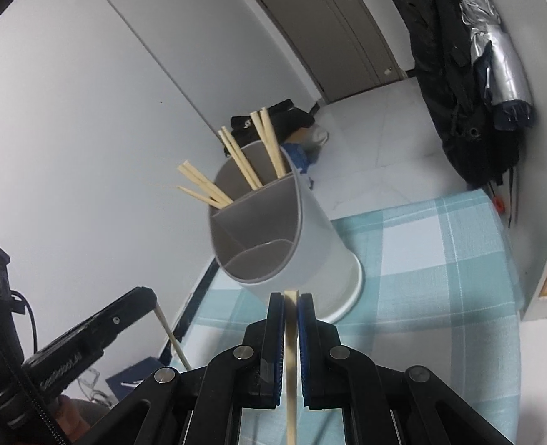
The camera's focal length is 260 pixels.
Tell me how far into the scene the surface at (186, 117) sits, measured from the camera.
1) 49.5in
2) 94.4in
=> 1
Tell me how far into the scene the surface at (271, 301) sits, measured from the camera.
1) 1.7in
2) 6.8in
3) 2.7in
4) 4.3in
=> 4
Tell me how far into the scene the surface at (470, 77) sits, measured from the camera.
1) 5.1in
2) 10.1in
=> 2
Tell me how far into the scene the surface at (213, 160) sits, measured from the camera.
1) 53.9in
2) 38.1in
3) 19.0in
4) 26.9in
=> 1
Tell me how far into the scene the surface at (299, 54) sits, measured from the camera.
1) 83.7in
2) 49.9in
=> 1
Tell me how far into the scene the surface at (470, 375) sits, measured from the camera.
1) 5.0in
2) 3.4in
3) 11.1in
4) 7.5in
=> 1
